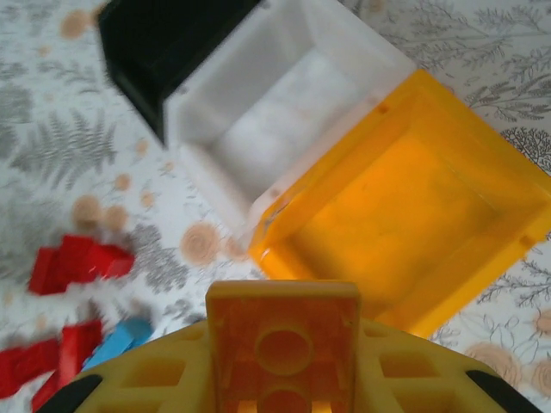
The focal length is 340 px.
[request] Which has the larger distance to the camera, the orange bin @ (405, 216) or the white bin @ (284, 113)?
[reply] the white bin
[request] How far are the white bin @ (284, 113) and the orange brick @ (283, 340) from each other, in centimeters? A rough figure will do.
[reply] 27 centimeters
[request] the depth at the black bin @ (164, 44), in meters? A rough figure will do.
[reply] 0.36 meters
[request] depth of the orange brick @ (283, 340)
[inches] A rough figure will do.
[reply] 3 inches
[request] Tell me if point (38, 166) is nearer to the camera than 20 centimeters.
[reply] no
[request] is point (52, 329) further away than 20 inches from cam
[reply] no
